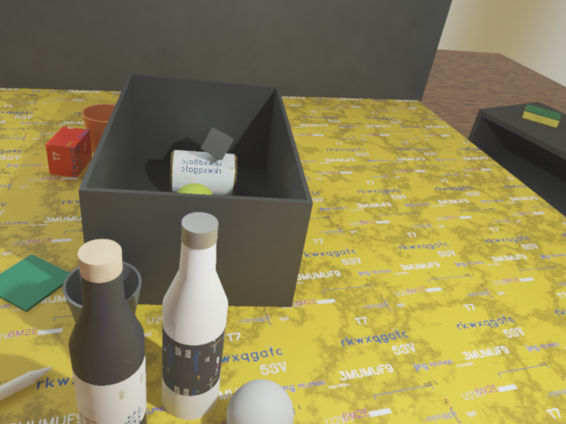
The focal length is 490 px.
A straight line from the tile at <28, 282> to the bottle at <193, 323> would be 318 millimeters long.
Looking through the camera, the tile at <28, 282> is about 631 millimeters away.
The 3D distance between the box at <69, 152> and pixel <171, 311> comes to 510 millimeters.
